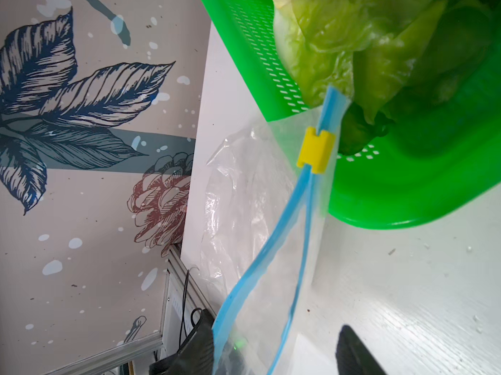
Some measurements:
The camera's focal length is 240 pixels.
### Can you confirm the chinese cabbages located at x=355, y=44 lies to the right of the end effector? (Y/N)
Y.

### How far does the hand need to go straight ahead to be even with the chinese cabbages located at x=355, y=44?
0.092 metres.

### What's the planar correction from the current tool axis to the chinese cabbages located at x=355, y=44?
Right: 0.044 metres / up: 0.100 metres.

